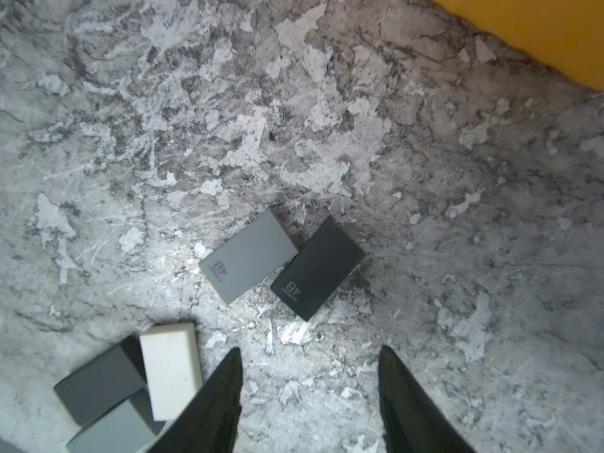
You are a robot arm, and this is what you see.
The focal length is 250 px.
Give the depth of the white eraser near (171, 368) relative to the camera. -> By my estimate, the white eraser near (171, 368) is 13.7 cm from the camera.
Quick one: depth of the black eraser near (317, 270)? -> The black eraser near (317, 270) has a depth from the camera of 12.6 cm.
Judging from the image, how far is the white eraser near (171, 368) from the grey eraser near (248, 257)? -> Measured in 3D, the distance from the white eraser near (171, 368) to the grey eraser near (248, 257) is 7.0 cm.
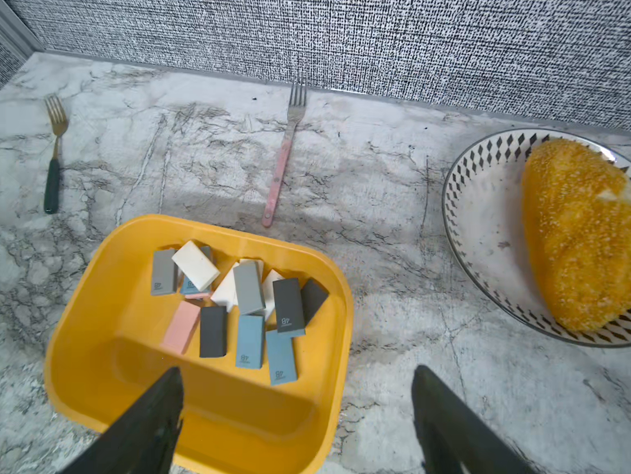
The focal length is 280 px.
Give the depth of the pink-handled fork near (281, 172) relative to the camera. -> By my estimate, the pink-handled fork near (281, 172) is 35.0 cm from the camera.
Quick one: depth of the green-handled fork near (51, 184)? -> The green-handled fork near (51, 184) has a depth from the camera of 35.6 cm.
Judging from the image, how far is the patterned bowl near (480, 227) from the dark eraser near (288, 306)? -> Measured in 3D, the distance from the patterned bowl near (480, 227) to the dark eraser near (288, 306) is 22.2 cm.
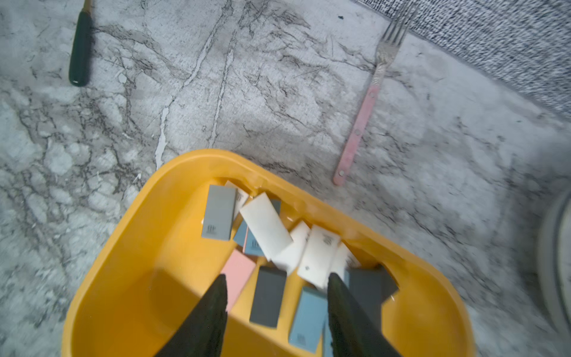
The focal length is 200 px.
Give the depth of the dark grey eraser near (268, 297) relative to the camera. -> By my estimate, the dark grey eraser near (268, 297) is 17.2 cm from the camera.
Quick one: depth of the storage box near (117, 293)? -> The storage box near (117, 293) has a depth from the camera of 15.0 cm.
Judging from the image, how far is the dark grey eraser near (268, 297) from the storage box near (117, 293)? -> Measured in 3D, the distance from the dark grey eraser near (268, 297) to the storage box near (117, 293) is 11.4 cm.
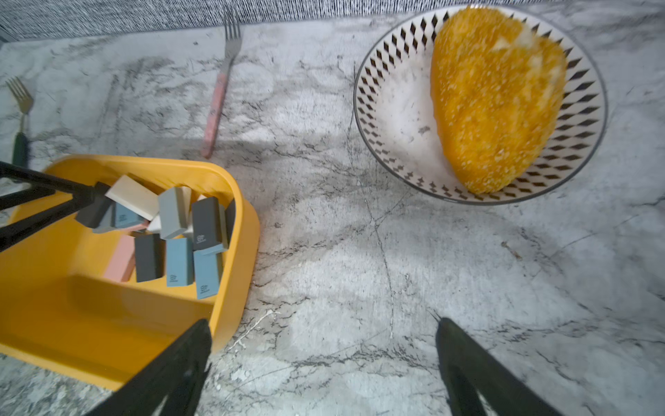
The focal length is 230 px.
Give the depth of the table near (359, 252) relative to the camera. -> By my estimate, the table near (359, 252) is 22.3 cm from the camera.
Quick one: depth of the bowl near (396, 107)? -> The bowl near (396, 107) has a depth from the camera of 25.6 cm.
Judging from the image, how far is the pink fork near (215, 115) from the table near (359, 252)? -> Measured in 3D, the distance from the pink fork near (215, 115) to the table near (359, 252) is 24.2 cm.
